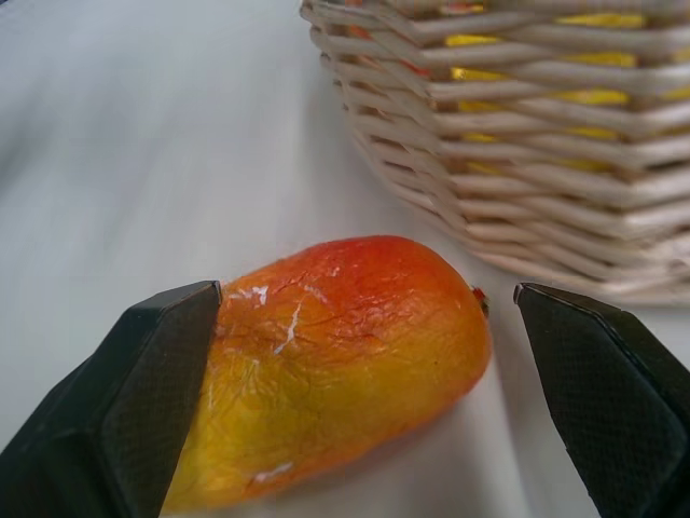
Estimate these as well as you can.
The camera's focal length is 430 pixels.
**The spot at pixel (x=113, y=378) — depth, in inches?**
About 2.4 inches.

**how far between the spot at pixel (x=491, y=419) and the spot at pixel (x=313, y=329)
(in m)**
That's roughly 0.055 metres.

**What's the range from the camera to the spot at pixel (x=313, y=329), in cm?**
9.6 centimetres, roughly.

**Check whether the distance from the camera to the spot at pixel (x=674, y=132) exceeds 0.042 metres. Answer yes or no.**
Yes.

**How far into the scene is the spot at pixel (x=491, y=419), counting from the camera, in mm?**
Roughly 111 millimetres.

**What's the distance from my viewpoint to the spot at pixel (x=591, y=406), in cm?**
That's 7.3 centimetres.

